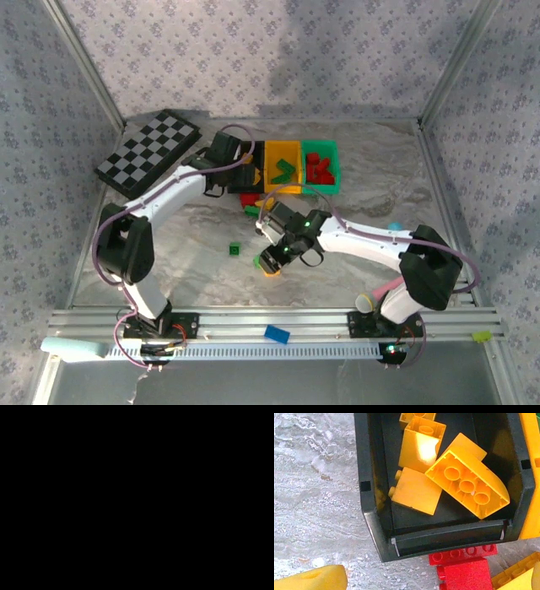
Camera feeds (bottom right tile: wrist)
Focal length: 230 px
(1) How far would my fingertips travel in a straight line to get to the yellow brick at 514,579? Tell me briefly.
Solution: Distance is 12.8 cm.
(2) How far would my fingertips travel in a straight line to get to the red brick at 466,580? Tell me briefly.
Solution: Distance is 10.9 cm.
(3) How far would my fingertips travel in a straight line to get to the black bin at 367,473? Tell me briefly.
Solution: Distance is 8.7 cm.
